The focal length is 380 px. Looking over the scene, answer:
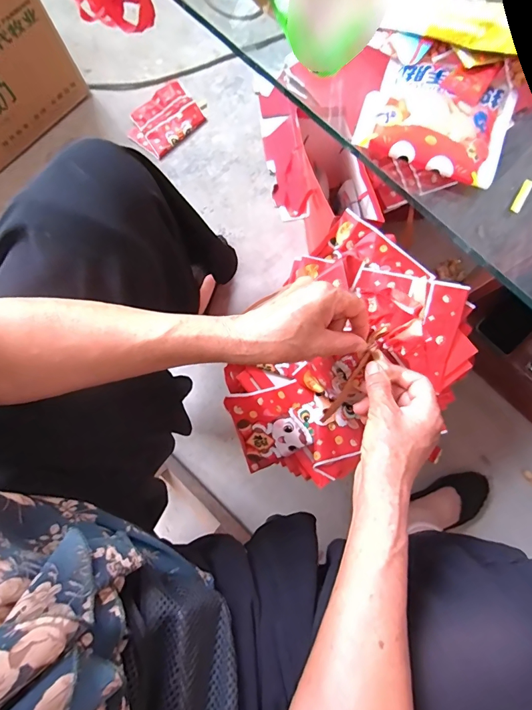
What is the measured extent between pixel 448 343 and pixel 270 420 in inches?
10.31

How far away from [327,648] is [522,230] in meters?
1.35

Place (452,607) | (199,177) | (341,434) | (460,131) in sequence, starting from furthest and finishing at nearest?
(199,177), (341,434), (460,131), (452,607)

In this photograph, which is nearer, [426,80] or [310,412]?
[426,80]

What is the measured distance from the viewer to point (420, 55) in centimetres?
33.4

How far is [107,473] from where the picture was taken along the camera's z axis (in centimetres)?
37.4

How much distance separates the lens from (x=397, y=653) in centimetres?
24.3

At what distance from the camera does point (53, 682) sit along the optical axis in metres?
0.18

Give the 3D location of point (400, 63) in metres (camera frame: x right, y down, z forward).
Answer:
(0.120, -0.260, 0.337)

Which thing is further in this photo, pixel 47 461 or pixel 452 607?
pixel 47 461

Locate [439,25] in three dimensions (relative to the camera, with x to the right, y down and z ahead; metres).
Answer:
(0.150, -0.284, 0.325)

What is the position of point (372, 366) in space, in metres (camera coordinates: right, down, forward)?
(0.103, 0.011, 0.365)

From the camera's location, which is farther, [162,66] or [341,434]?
[162,66]

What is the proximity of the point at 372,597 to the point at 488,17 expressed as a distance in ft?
1.55

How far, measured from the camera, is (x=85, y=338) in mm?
278

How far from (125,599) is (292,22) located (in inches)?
19.38

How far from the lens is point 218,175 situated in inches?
33.96

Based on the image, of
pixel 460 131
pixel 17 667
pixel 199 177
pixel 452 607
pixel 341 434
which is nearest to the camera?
pixel 17 667

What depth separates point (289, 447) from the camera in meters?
0.49

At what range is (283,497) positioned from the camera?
733 mm

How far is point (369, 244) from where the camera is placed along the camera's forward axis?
1.751 ft

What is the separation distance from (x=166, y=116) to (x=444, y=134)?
0.75 metres

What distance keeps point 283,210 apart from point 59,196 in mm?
608
